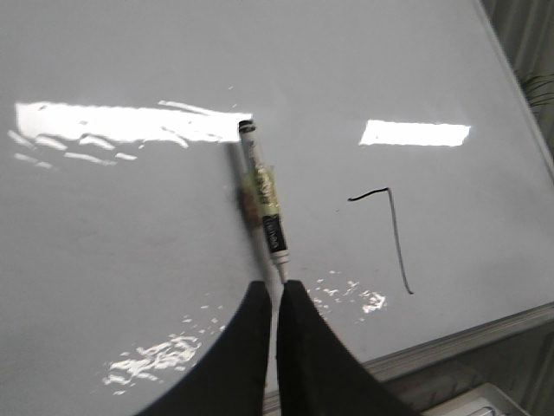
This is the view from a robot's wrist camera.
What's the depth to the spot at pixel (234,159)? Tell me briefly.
0.334 m from the camera.
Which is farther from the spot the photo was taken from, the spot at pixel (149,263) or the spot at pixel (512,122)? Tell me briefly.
Farther: the spot at pixel (512,122)
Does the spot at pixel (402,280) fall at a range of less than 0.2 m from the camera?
Nope.
